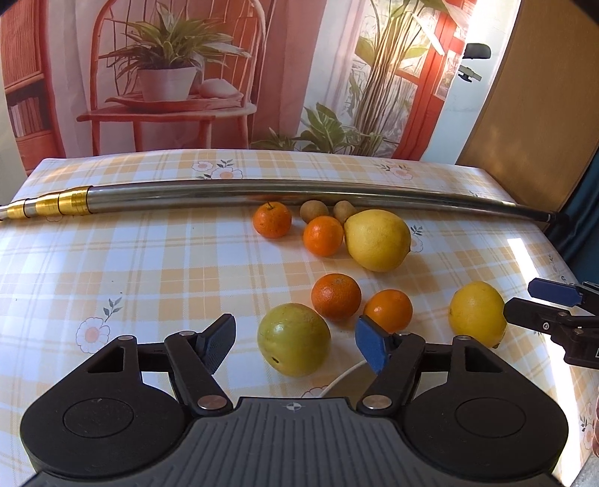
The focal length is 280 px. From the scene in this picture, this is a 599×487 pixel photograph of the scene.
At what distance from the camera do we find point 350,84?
0.570 meters

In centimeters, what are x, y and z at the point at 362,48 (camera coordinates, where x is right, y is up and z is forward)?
(15.6, 46.5, 49.9)

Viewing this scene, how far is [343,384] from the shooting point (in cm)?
15.3

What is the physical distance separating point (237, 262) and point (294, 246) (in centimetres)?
5.5

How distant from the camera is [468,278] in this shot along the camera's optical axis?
272 mm

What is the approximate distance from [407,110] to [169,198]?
641mm

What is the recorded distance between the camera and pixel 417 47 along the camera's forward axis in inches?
19.25

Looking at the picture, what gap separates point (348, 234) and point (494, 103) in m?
0.577

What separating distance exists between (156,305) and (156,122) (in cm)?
55.9

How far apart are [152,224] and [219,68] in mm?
456

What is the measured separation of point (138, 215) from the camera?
0.250 meters

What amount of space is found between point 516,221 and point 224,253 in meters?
0.498

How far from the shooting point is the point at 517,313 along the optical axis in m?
0.144

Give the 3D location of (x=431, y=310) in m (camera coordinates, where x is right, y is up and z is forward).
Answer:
(0.127, -0.053, 0.234)

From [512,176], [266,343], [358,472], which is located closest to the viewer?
[358,472]

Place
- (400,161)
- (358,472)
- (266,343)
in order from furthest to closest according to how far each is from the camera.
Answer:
(400,161) > (266,343) > (358,472)

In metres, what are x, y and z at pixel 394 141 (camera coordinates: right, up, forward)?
(0.272, 0.304, 0.687)

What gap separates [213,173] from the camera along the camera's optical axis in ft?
1.047

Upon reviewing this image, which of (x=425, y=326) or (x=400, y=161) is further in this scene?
(x=400, y=161)

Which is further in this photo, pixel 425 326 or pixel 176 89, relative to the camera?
pixel 176 89

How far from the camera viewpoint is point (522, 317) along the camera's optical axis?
0.457 feet

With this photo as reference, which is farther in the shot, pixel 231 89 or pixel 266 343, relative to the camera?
pixel 231 89

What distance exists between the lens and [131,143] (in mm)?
586
